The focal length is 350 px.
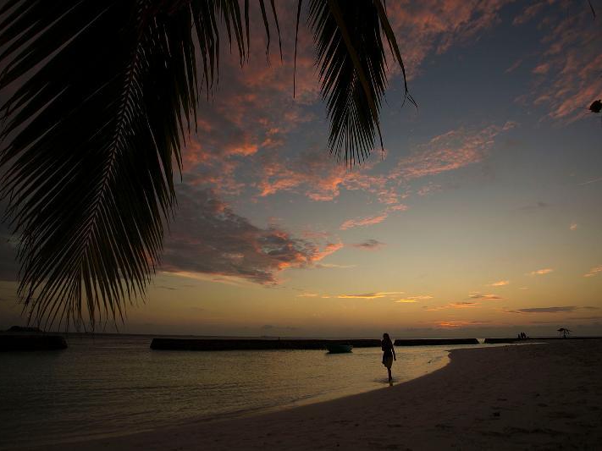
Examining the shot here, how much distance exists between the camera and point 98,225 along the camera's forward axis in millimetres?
1518

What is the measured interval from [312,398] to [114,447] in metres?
7.73

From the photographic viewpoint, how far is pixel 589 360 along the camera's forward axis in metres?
14.7

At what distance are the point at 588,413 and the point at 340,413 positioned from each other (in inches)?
185

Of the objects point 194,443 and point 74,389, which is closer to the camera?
point 194,443

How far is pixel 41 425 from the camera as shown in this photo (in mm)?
10416

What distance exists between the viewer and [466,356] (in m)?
28.6

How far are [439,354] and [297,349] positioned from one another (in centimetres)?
3539

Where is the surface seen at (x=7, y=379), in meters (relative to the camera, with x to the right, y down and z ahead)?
(-18.18, 9.53, 21.37)

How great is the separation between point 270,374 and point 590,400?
66.8 feet

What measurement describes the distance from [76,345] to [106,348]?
10043 mm

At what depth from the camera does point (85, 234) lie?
4.90 ft

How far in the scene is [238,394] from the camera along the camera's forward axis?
15503 mm

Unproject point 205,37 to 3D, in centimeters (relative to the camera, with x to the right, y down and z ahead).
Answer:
(-43, -85, 158)

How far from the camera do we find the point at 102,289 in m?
1.58

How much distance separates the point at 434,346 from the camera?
74.6 meters

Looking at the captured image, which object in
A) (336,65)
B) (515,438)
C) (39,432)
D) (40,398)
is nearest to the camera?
(336,65)

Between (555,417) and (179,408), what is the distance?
11.4m

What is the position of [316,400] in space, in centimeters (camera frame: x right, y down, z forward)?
(51, 602, 1215)

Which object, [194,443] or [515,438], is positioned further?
[194,443]

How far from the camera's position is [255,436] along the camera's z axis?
21.3 ft

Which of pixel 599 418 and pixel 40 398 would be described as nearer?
pixel 599 418

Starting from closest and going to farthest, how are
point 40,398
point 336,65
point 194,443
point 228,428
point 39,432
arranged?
1. point 336,65
2. point 194,443
3. point 228,428
4. point 39,432
5. point 40,398
